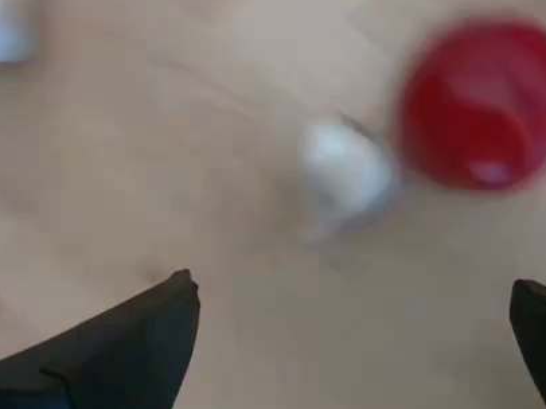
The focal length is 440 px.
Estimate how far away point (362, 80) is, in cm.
20.6
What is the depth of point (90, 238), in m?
0.23
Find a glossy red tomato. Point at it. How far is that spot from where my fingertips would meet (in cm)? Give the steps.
Where the fingertips would meet: at (364, 294), depth ≈ 10.9 cm
Glossy red tomato: at (487, 110), depth ≈ 15.2 cm
Forward = object depth - fingertip depth = 15.2 - 10.9 = 4.3 cm
Right of the fingertips ≈ 4.7 cm
Down from the fingertips ≈ -5.7 cm
Distance = √(forward² + right² + down²) = √(4.3² + 4.7² + (-5.7)²) = 8.5 cm
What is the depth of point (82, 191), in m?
0.23
